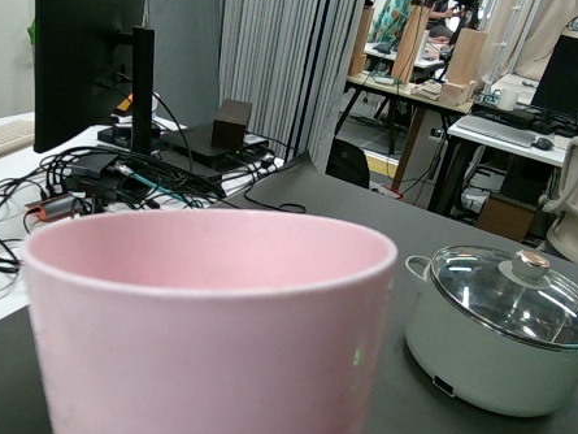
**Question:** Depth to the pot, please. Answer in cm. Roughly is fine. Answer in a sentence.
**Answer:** Its depth is about 61 cm.

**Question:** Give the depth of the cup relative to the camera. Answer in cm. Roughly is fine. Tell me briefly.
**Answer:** Somewhere near 8 cm.

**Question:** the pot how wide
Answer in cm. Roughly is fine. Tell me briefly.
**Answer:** Probably around 26 cm.

